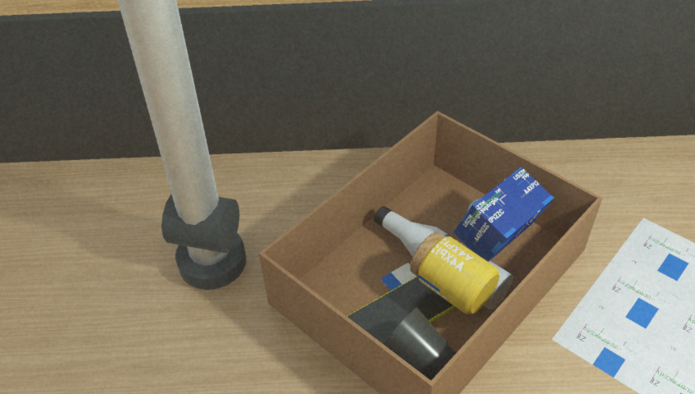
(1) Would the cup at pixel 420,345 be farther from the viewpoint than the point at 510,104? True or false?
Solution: false
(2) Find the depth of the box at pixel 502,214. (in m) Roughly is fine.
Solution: 0.96
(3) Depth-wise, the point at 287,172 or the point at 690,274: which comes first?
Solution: point at 690,274
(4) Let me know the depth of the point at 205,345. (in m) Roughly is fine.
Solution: 1.00
